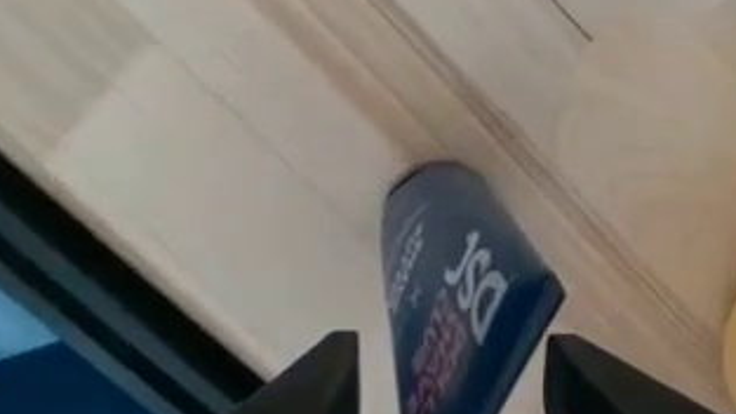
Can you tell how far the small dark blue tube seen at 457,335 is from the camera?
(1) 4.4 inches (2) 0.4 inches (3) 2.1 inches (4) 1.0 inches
(1)
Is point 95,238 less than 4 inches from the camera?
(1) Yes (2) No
(2)
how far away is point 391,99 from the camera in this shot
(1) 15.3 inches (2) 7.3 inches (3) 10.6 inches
(2)
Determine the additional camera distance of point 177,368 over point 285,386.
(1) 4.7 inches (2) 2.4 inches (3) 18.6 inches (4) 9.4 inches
(1)
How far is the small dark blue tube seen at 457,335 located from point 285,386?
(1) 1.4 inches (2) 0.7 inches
(1)
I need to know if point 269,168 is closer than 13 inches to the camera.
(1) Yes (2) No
(1)
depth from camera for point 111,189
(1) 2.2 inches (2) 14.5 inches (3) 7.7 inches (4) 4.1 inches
(3)
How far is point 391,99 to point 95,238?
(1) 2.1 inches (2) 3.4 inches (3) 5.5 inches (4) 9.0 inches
(2)
